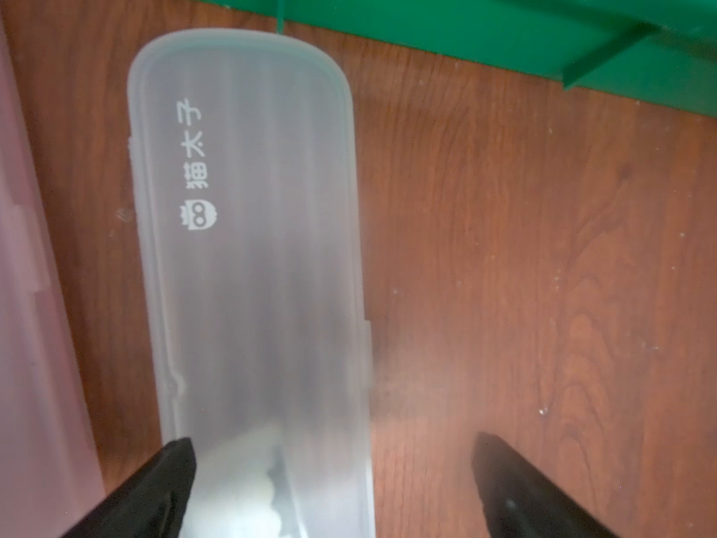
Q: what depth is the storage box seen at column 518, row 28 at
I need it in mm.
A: About 115 mm.
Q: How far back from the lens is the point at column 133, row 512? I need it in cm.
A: Approximately 5.8 cm.
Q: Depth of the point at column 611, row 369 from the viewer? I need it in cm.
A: I'd estimate 17.3 cm.
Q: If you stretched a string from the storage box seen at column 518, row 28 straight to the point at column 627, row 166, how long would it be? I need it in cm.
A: Around 10.4 cm, point to point.
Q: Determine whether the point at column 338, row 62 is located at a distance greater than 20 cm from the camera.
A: no
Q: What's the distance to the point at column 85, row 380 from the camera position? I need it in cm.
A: Somewhere near 10.2 cm.
